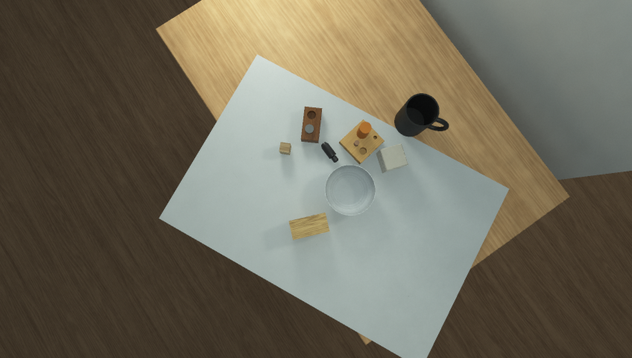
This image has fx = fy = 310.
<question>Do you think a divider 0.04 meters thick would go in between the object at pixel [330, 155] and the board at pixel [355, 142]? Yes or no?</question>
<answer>no</answer>
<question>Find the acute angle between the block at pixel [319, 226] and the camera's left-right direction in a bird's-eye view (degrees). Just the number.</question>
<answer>13</answer>
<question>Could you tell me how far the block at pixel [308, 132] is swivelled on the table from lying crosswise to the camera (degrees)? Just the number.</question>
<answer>84</answer>
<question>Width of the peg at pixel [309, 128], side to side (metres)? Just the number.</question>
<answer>0.02</answer>
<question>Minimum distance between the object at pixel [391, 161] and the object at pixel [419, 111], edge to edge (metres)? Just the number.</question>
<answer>0.03</answer>
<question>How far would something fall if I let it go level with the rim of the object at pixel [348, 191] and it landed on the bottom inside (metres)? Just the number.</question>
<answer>0.04</answer>
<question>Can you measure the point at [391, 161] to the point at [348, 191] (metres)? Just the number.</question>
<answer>0.11</answer>
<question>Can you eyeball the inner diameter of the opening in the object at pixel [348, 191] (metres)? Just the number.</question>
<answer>0.11</answer>
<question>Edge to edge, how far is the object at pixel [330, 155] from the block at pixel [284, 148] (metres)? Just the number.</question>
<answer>0.07</answer>
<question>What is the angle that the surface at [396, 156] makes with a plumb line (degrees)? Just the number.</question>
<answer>90</answer>
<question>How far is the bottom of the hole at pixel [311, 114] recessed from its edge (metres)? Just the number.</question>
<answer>0.01</answer>
